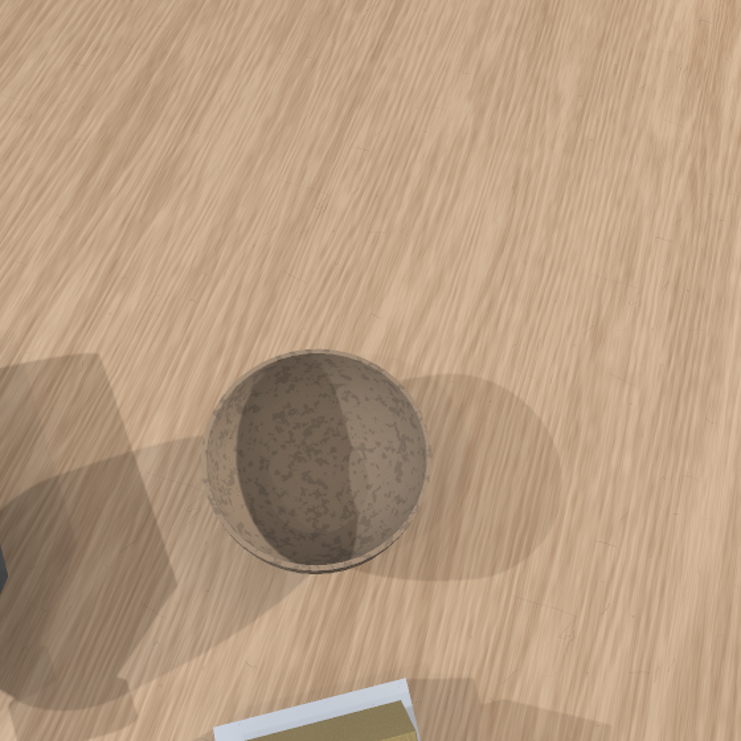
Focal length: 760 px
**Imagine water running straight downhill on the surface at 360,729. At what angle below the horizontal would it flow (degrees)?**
71

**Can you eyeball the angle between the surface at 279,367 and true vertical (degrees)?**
4

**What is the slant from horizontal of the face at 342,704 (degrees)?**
0

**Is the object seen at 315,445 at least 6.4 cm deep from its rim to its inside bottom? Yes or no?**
No.

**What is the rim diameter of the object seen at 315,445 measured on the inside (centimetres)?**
8.8

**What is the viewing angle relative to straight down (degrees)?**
24

